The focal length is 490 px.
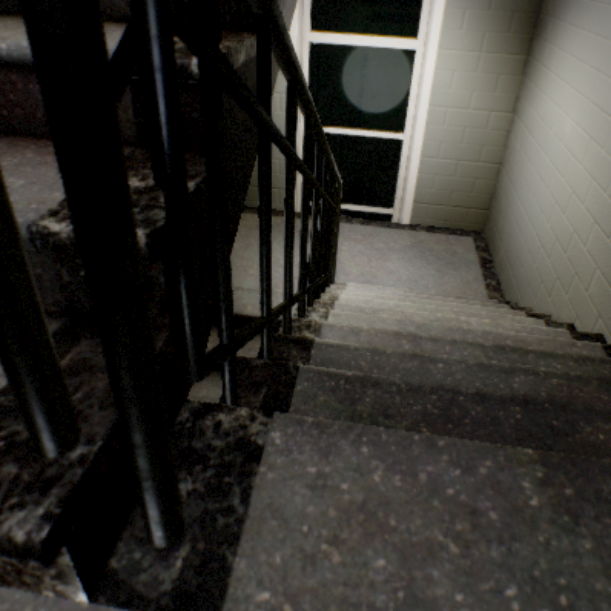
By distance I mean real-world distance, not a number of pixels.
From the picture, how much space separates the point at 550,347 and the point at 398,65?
3358 millimetres

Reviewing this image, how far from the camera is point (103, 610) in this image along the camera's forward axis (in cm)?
64

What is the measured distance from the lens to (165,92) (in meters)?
0.48

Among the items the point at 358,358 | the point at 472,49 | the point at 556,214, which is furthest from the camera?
the point at 472,49

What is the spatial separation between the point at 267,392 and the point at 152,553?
1.60 feet

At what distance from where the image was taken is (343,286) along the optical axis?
11.8 ft

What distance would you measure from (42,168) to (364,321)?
1.57 m

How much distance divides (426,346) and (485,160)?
11.4 ft

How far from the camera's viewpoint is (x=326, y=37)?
4.31 metres

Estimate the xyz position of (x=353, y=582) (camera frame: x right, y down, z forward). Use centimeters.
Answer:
(6, 35, 67)

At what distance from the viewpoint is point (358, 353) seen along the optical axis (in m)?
1.51

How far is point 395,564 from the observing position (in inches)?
27.1

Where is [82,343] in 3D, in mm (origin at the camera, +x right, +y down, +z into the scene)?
(-328, 50, 744)

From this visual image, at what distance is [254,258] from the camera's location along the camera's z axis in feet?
14.8

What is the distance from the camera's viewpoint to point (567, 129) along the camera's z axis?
3.05m

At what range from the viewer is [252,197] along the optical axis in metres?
5.27

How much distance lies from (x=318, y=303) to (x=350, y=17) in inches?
122

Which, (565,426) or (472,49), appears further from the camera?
(472,49)

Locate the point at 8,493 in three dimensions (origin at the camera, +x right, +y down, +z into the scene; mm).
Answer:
(-315, 196, 559)

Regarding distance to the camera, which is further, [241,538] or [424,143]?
[424,143]

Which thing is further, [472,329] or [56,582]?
[472,329]

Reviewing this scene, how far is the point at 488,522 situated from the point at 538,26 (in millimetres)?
4367

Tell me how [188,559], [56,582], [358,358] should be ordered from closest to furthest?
[56,582], [188,559], [358,358]
